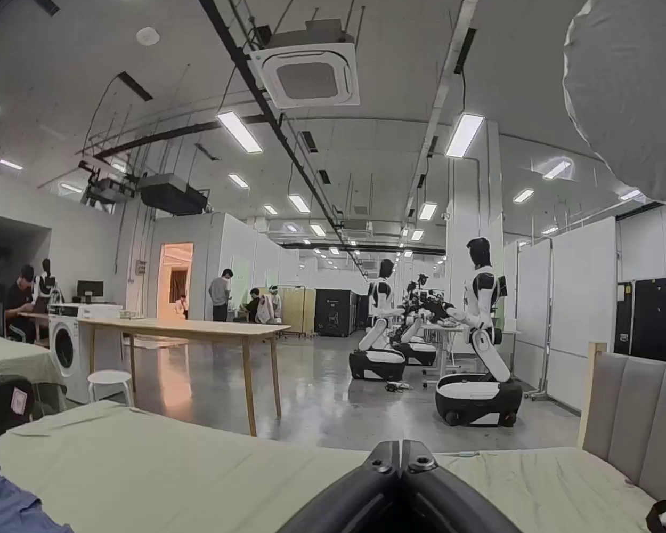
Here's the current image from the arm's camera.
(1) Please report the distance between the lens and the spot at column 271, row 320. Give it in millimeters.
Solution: 6766 millimeters
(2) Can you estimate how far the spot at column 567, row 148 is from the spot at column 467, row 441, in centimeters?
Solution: 719.1 centimeters
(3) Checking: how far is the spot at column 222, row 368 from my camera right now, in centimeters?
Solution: 427.9 centimeters
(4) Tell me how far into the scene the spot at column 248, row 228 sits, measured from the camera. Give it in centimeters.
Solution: 796.9 centimeters
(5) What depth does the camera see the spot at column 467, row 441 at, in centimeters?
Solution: 169.4 centimeters
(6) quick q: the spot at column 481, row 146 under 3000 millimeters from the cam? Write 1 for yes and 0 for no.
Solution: 0
